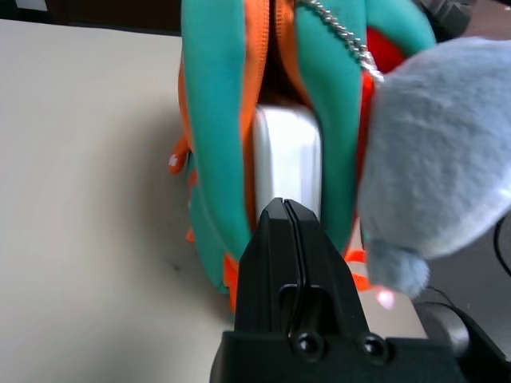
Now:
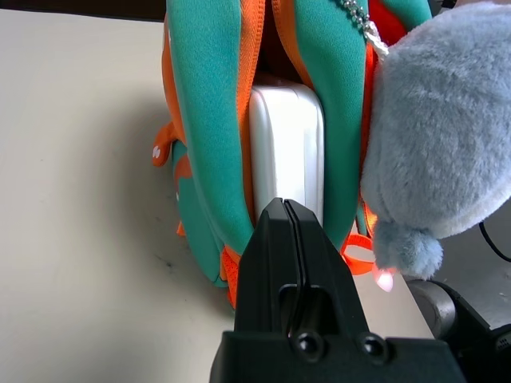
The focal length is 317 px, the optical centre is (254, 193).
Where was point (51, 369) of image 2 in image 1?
[61, 359]
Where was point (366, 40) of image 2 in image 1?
[362, 68]
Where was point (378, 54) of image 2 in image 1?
[373, 81]
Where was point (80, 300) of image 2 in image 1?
[92, 296]
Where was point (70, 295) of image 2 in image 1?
[83, 291]
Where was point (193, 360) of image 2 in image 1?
[193, 362]
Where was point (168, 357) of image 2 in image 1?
[169, 357]
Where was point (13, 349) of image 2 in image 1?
[29, 337]
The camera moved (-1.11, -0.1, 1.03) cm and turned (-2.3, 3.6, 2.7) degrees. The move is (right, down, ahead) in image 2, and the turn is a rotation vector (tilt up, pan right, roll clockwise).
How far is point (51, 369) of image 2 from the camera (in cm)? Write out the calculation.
Same point in image 1: (61, 359)
Lens distortion: small
With the camera's turn undone = (61, 359) rotated by (2.3, -3.6, -2.7) degrees = (45, 359)
Parallax in y = 359 − 369 = -10 px
Pixels from centre = 359 − 193 = 166 px
Depth = (focal length × move down − pixels from centre × move ahead) / parallax = (317 × (-0.1) − 166 × 1.03) / (-10) = (-31.7 − 170.98) / (-10) = -202.68 / (-10) = 20.3 cm
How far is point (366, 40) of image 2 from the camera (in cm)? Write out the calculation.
Same point in image 1: (362, 68)
Lens distortion: small
With the camera's turn undone = (362, 68) rotated by (2.3, -3.6, -2.7) degrees = (336, 51)
Parallax in x = 336 − 366 = -30 px
Pixels from centre = 336 − 254 = 82 px
Depth = (focal length × move right − pixels from centre × move ahead) / parallax = (317 × (-1.11) − 82 × 1.03) / (-30) = (-351.87 − 84.46) / (-30) = -436.33 / (-30) = 14.5 cm
